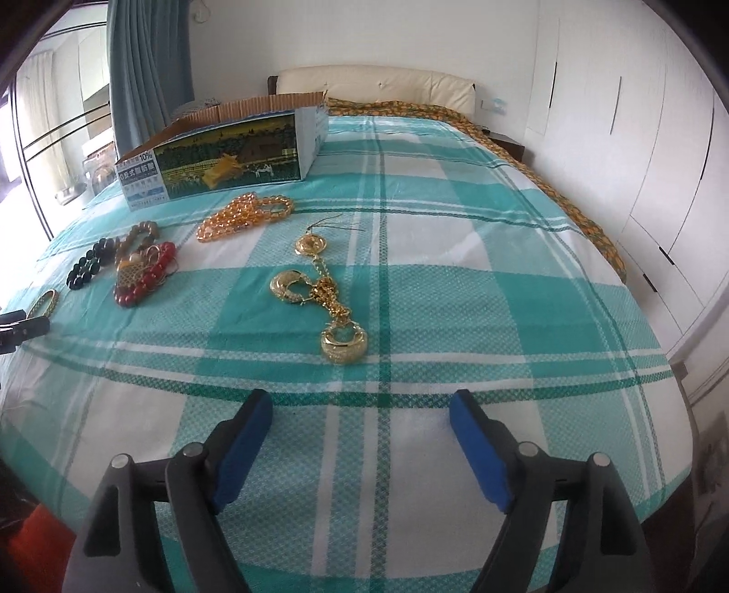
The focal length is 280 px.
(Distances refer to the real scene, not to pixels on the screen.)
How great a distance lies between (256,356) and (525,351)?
14.5 cm

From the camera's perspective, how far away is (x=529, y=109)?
1781 mm

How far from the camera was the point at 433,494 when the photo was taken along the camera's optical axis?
0.092 meters

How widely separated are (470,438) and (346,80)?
2.480 metres

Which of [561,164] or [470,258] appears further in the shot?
[561,164]

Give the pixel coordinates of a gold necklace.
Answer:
[327,301]

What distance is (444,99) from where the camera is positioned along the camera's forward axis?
5.746 ft

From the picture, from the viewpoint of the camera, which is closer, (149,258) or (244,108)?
(149,258)

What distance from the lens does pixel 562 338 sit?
0.141 m

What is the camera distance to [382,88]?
1.699 metres

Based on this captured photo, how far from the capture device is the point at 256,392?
0.351 feet

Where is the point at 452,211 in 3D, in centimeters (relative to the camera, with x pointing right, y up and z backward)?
(8.7, 9.6, -23.8)

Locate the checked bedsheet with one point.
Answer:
(501, 283)

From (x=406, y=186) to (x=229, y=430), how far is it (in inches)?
10.95

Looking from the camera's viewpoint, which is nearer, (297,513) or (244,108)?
(297,513)

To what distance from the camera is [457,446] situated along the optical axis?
10.5 centimetres

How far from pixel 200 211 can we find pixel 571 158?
8.104 feet

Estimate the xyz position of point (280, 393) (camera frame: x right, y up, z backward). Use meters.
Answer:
(-0.036, -0.036, -0.123)

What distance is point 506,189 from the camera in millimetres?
288
